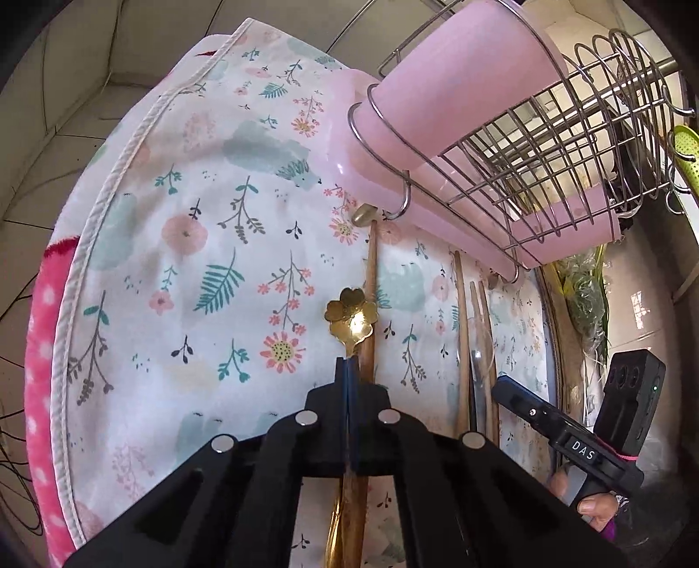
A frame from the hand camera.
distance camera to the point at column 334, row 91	19.2 centimetres
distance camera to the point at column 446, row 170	20.0 centimetres
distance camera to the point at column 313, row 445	7.4 centimetres
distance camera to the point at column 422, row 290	18.9 centimetres
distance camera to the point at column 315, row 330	13.3 centimetres
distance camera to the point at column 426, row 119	11.5 centimetres
